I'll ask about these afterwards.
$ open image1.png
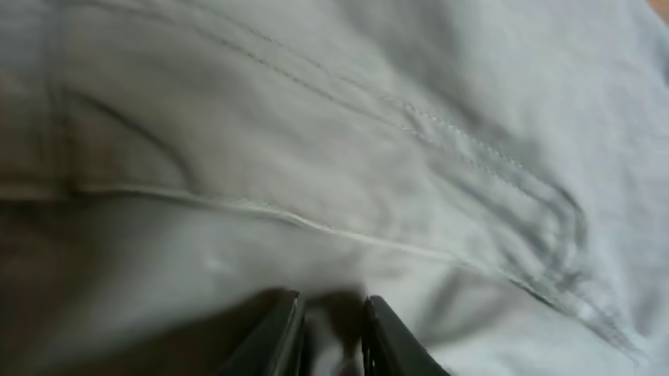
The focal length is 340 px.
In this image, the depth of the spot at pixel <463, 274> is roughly twelve centimetres.
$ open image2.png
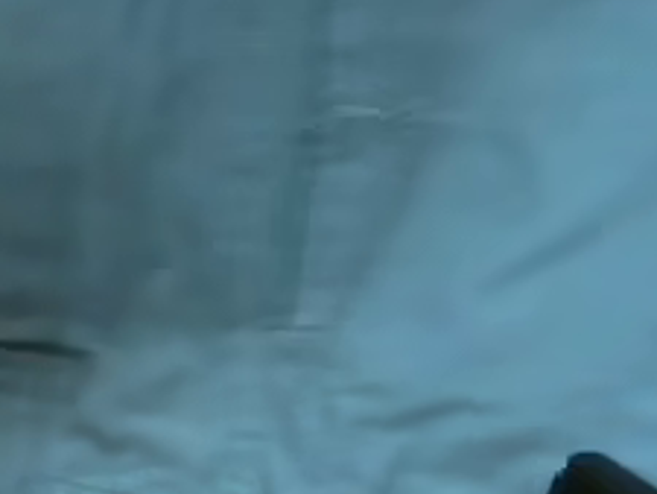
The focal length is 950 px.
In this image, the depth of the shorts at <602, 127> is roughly thirty centimetres.
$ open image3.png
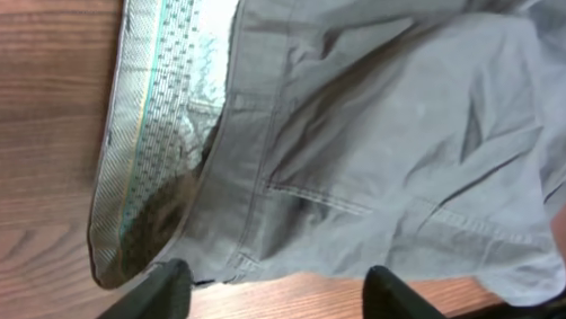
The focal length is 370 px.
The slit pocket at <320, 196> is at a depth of twenty-six centimetres.
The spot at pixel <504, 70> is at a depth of twenty-nine centimetres.
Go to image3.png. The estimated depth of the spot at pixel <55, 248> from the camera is twenty-eight centimetres.
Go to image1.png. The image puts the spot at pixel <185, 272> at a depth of eight centimetres.
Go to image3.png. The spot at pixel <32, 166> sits twenty-five centimetres from the camera.
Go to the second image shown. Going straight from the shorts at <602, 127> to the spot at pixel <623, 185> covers two centimetres.
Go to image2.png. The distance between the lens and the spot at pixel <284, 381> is thirty-one centimetres.
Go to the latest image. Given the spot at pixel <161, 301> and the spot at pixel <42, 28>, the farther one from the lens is the spot at pixel <42, 28>.
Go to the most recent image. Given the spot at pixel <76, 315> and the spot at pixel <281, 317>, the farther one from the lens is the spot at pixel <281, 317>.
